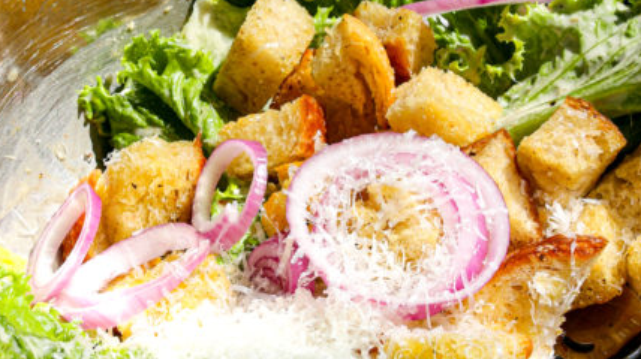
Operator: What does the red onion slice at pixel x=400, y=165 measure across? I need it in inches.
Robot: 2.5 in.
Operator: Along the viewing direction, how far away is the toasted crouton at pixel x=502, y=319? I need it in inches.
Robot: 17.2 in.
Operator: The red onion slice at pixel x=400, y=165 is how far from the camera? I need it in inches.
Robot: 18.3 in.
